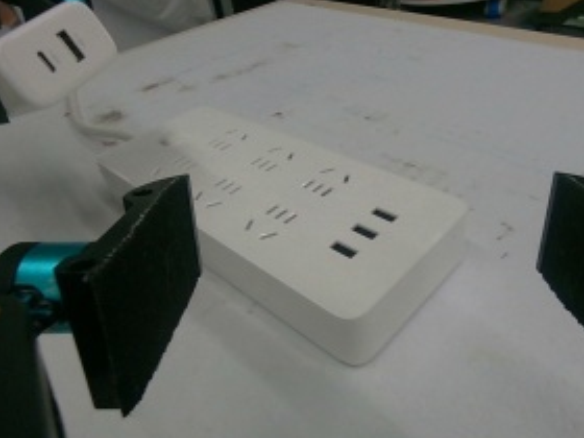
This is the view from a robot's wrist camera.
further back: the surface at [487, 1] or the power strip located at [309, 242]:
the surface at [487, 1]
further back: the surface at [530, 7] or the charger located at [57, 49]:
the surface at [530, 7]
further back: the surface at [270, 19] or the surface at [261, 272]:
the surface at [270, 19]
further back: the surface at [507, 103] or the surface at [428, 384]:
the surface at [507, 103]
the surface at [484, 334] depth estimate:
17.9 centimetres
